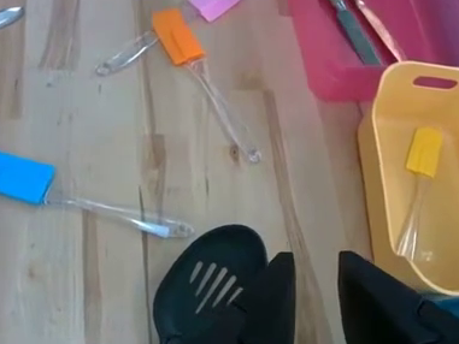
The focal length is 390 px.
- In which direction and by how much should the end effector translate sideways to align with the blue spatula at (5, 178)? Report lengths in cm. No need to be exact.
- Should be 22cm to the left.
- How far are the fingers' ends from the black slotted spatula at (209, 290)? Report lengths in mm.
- Distance is 216mm.
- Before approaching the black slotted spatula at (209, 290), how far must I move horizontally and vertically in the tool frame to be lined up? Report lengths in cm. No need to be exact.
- Move 7cm to the left and 11cm down.
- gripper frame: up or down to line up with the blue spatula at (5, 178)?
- It's down.
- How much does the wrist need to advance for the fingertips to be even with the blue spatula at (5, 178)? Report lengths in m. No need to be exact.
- 0.18m ahead.
